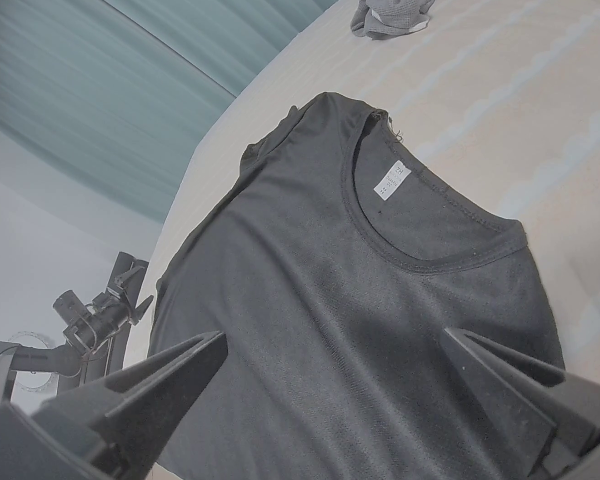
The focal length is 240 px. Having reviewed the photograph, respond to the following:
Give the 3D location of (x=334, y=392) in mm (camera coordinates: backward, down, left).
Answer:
(-140, 101, -20)

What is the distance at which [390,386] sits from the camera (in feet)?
0.38

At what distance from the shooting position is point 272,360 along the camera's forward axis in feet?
0.63

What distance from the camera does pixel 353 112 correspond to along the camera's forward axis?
0.23 meters

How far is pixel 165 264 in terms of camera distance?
0.65 m

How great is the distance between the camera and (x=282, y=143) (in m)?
0.34

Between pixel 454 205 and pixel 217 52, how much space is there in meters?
1.63

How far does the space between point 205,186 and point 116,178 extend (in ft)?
6.54

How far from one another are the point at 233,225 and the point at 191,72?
1499 millimetres

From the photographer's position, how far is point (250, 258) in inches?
10.98

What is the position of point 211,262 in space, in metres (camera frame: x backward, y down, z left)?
(-0.368, 0.036, 0.142)

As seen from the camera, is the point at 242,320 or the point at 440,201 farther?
the point at 242,320

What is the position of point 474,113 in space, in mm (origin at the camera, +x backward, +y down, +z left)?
(-136, -97, -134)

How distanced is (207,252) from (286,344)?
0.26 m

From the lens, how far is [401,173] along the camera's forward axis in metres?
0.17

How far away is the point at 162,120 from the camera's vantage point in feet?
4.96

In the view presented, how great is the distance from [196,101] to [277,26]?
74.2cm

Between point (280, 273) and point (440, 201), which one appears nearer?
point (440, 201)

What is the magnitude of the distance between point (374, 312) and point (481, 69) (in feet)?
0.74

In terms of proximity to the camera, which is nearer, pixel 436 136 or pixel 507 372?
pixel 507 372

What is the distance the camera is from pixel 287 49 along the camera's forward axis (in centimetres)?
84.0

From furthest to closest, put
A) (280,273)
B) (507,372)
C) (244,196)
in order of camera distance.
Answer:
(244,196) > (280,273) > (507,372)

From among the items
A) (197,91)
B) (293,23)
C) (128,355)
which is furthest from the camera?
(197,91)
